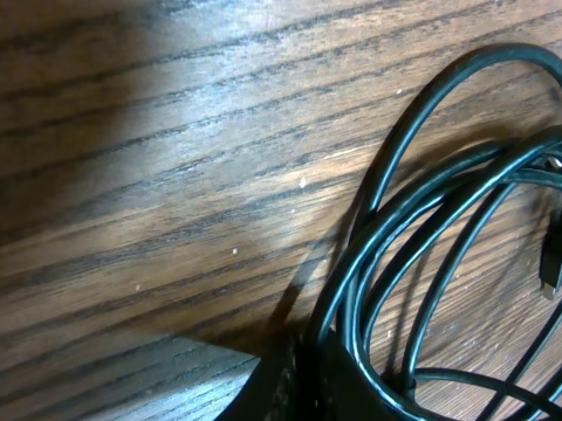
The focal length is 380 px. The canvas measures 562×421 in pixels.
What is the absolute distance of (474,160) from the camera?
94mm

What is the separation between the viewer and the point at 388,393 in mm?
104

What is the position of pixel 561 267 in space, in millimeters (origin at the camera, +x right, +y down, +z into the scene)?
(109, 22, 139)

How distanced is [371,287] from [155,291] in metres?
0.056

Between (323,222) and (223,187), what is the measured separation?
0.026 metres

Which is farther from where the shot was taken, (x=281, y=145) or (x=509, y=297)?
(x=509, y=297)

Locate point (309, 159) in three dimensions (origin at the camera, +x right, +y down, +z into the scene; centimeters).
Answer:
(0.6, -1.0, 7.8)

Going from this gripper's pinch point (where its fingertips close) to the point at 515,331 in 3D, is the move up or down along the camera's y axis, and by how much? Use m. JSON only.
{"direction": "down", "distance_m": 0.022}

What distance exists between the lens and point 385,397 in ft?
0.341

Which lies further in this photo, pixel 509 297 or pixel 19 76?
pixel 509 297

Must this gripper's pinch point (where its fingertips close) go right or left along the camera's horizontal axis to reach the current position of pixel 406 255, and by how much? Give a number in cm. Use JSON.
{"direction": "right", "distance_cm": 2.7}

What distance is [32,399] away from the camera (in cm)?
7.2

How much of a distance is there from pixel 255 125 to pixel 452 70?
1.92 inches

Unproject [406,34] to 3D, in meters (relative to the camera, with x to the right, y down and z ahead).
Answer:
(0.026, -0.036, 0.076)

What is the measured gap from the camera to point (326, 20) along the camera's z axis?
0.067m

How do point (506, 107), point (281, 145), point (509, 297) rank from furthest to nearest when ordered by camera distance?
point (509, 297) > point (506, 107) > point (281, 145)

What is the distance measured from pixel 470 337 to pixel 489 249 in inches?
1.66

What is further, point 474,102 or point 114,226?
point 474,102

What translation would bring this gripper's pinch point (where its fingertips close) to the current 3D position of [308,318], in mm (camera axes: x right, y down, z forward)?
(1, -6, 2)

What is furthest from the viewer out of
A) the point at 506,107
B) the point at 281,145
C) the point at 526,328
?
the point at 526,328

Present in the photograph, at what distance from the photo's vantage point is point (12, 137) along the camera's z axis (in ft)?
0.179

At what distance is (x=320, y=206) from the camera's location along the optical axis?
84 mm

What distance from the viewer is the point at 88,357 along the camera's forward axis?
0.073m

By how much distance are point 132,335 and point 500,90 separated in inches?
4.13

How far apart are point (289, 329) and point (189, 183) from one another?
0.047m

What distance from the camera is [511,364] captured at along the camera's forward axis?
180 millimetres

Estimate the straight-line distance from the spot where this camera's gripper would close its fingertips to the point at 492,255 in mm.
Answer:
78
